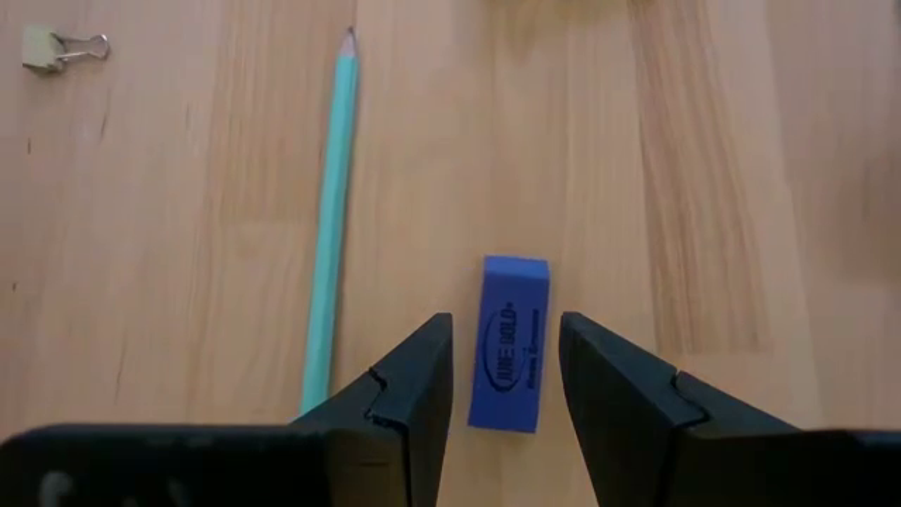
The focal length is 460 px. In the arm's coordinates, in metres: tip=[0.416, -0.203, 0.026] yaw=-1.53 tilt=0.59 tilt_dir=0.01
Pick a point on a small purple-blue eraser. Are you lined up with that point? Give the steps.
Small purple-blue eraser: pixel (510, 342)
Going straight down, the gripper lands at: (487, 344)
Offset right in the image ≈ 0.007 m
Offset up in the image ≈ 0.001 m
Image right, in the arm's axes = (cos(yaw), sin(yaw)) = (cos(-1.53), sin(-1.53)) = (0.041, -0.999)
Image up, in the arm's axes = (-sin(yaw), cos(yaw)) = (0.999, 0.041)
Move = offset right × image right + offset up × image up = 0.007 × (0.041, -0.999) + 0.001 × (0.999, 0.041) = (0.001, -0.007) m
Goal = tip + move = (0.416, -0.203) + (0.001, -0.007) = (0.417, -0.210) m
Length of the move = √(0.001² + (-0.007)²) = 0.007 m
Lined up (within 0.02 m)? 0.007 < 0.02, so yes
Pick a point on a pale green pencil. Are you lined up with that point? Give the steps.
Pale green pencil: pixel (331, 211)
Going straight down, the gripper lands at: (487, 344)
Offset right in the image ≈ -0.049 m
Offset up in the image ≈ 0.043 m
Image right, in the arm's axes = (cos(yaw), sin(yaw)) = (cos(-1.53), sin(-1.53)) = (0.041, -0.999)
Image up, in the arm's axes = (-sin(yaw), cos(yaw)) = (0.999, 0.041)
Move = offset right × image right + offset up × image up = -0.049 × (0.041, -0.999) + 0.043 × (0.999, 0.041) = (0.041, 0.051) m
Goal = tip + move = (0.416, -0.203) + (0.041, 0.051) = (0.457, -0.152) m
Length of the move = √(0.041² + 0.051²) = 0.065 m
Lined up (within 0.02 m)? 0.065 ≥ 0.02, so no
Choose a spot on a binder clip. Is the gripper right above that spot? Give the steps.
Binder clip: pixel (51, 51)
Going straight down, the gripper lands at: (487, 344)
Offset right in the image ≈ -0.149 m
Offset up in the image ≈ 0.100 m
Image right, in the arm's axes = (cos(yaw), sin(yaw)) = (cos(-1.53), sin(-1.53)) = (0.041, -0.999)
Image up, in the arm's axes = (-sin(yaw), cos(yaw)) = (0.999, 0.041)
Move = offset right × image right + offset up × image up = -0.149 × (0.041, -0.999) + 0.100 × (0.999, 0.041) = (0.094, 0.153) m
Goal = tip + move = (0.416, -0.203) + (0.094, 0.153) = (0.510, -0.050) m
Length of the move = √(0.094² + 0.153²) = 0.180 m
Lined up (within 0.02 m)? 0.180 ≥ 0.02, so no
